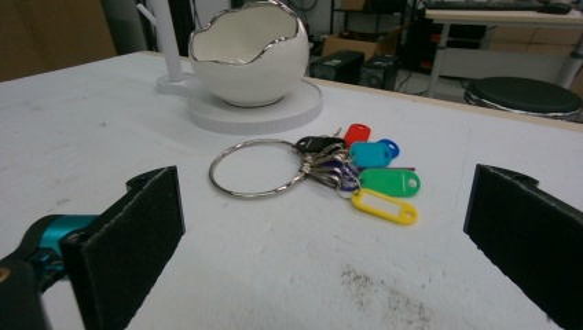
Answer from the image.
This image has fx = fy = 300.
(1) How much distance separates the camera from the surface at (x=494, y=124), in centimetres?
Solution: 32
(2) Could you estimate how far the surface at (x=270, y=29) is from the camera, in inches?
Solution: 14
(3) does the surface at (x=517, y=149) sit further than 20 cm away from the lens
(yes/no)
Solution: yes
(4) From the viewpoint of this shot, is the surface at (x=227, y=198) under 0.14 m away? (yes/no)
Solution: no
